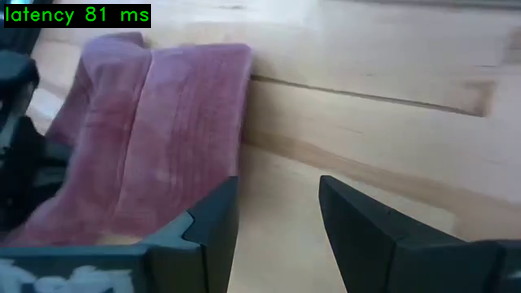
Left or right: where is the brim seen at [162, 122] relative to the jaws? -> left
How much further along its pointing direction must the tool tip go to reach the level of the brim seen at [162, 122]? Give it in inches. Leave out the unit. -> 2.9
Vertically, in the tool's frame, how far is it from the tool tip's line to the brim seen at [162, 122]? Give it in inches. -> 0.4 up
